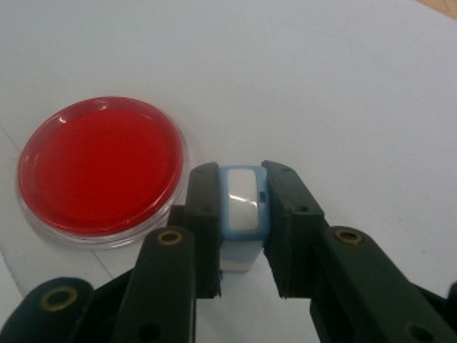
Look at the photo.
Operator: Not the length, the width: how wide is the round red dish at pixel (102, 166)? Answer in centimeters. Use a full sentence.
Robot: Edge to edge, the round red dish at pixel (102, 166) spans 7.6 centimeters.
